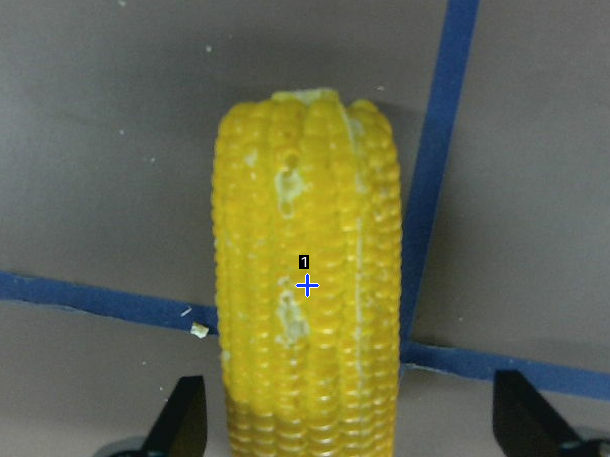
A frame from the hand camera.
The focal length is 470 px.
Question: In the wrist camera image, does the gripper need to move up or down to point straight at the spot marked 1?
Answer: up

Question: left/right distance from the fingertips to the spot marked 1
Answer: 1.3cm left

